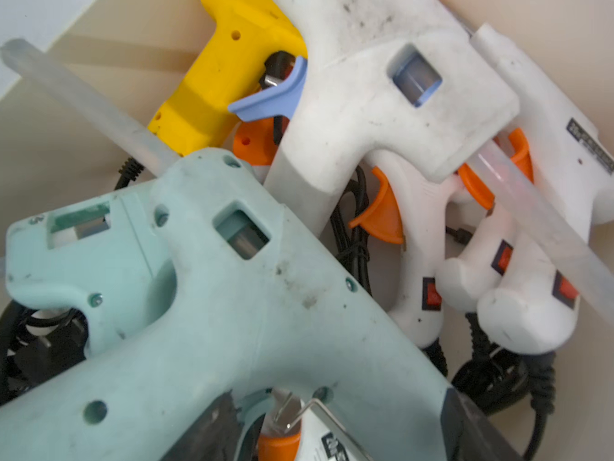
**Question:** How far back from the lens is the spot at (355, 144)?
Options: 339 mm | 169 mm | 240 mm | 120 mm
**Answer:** 120 mm

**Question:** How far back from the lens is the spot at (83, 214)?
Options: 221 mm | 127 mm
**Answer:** 127 mm

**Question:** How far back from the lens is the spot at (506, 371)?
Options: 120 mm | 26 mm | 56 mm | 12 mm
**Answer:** 120 mm

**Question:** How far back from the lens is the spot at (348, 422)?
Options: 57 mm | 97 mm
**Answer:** 97 mm

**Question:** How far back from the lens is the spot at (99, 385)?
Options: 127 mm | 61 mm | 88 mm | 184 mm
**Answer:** 88 mm

